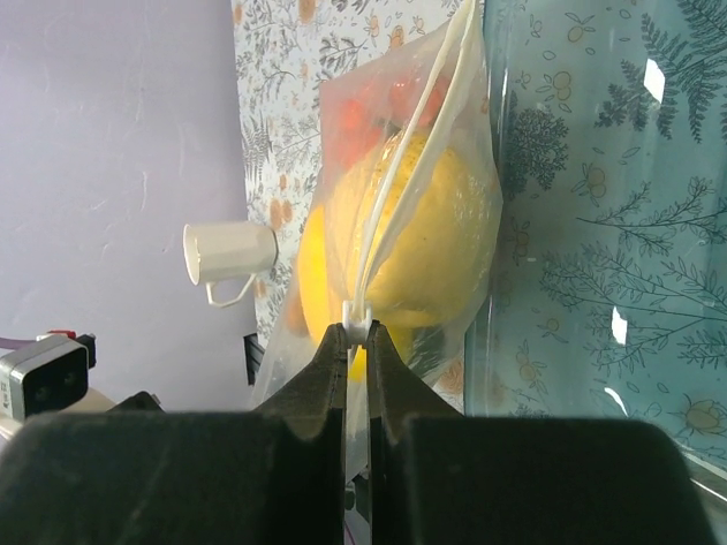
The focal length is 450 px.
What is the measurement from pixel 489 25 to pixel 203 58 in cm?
54.7

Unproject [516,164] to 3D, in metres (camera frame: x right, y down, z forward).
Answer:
(0.099, -0.070, 0.292)

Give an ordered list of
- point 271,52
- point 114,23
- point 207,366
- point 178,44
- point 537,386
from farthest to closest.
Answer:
point 207,366 > point 178,44 > point 114,23 > point 271,52 > point 537,386

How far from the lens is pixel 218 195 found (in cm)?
74.6

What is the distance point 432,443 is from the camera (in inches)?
1.29

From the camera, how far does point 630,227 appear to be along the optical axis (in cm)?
23.7

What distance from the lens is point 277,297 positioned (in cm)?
67.7

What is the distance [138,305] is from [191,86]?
1.146ft

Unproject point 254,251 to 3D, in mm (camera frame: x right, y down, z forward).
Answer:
(-150, -28, 622)

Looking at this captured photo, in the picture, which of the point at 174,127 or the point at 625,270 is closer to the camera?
the point at 625,270

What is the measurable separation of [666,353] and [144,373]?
28.50 inches

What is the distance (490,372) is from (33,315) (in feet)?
2.08

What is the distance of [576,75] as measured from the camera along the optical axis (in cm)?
25.1

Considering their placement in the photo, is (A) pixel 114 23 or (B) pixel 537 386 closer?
(B) pixel 537 386

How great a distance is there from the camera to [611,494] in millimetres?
30

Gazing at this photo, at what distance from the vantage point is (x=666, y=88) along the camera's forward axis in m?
0.21

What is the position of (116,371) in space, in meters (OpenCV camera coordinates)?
(-0.387, 0.156, 0.704)

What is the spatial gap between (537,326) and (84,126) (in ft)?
2.13

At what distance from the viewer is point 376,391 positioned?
9.0 cm

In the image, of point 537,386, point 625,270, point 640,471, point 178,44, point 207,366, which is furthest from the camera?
point 207,366

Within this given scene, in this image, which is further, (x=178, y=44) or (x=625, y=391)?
(x=178, y=44)

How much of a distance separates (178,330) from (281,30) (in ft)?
1.59

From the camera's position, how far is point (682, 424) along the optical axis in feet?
0.75
